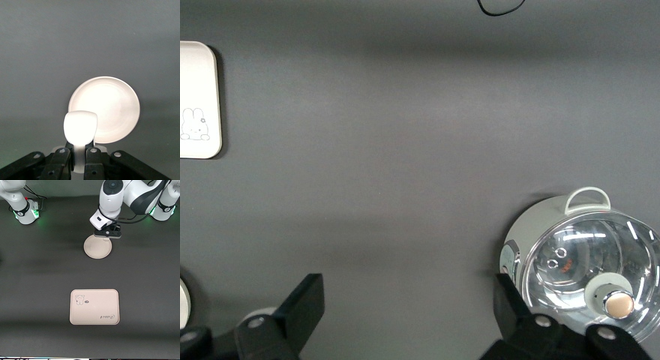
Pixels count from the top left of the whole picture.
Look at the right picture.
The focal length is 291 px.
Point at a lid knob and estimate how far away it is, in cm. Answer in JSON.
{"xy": [618, 301], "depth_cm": 40.7}
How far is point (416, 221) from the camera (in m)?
0.587
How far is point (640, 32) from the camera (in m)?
0.530
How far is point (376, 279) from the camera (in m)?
0.606
